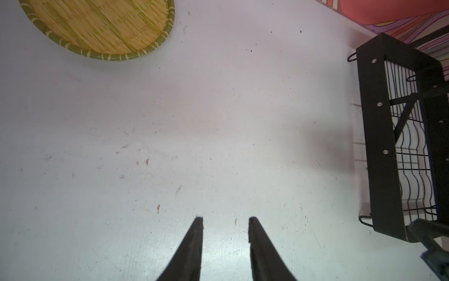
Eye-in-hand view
Which half of the frame is the better place to drop a tool that must not touch the part of the yellow striped plate seen at x=105, y=26, right or left?
right
If the black dish rack seen at x=383, y=136 gets towed away from the middle of the image, which side goes first, left or right?
right
